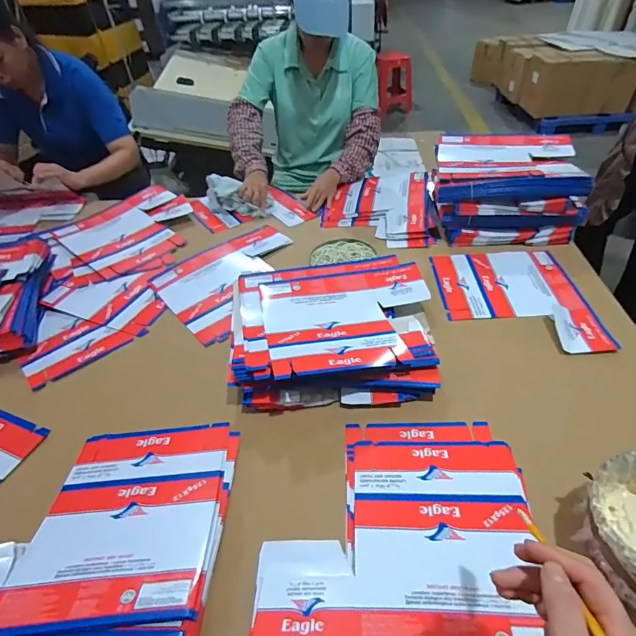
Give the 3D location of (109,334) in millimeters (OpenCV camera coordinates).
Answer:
(-462, 37, 920)

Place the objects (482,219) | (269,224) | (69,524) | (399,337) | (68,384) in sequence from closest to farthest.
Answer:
(69,524) < (399,337) < (68,384) < (482,219) < (269,224)

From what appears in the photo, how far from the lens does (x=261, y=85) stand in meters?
1.349

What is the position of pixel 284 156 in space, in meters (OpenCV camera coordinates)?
(-0.115, -0.576, 1.486)

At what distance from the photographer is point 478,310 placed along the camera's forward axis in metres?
0.861

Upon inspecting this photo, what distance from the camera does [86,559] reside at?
0.512 m

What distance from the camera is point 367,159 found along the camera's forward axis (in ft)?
4.498

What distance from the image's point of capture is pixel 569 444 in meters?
0.617

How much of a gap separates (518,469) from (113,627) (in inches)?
22.01

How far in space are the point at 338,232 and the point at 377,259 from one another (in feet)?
0.908

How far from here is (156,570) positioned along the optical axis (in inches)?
19.24

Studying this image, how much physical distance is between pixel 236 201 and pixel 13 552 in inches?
39.48

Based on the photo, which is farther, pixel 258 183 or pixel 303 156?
pixel 303 156

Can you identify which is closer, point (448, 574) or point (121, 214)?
point (448, 574)

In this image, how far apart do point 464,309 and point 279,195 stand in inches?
28.64

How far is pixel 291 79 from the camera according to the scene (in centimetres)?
136.2

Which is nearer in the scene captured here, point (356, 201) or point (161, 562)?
point (161, 562)

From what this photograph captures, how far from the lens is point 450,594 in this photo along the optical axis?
447mm

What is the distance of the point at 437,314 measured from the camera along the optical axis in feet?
2.828

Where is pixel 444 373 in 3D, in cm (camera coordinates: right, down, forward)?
(25.1, 10.9, 78.2)

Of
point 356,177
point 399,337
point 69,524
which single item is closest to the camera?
point 69,524

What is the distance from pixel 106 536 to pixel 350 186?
1.140 meters

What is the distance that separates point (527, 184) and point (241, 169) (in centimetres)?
83.3
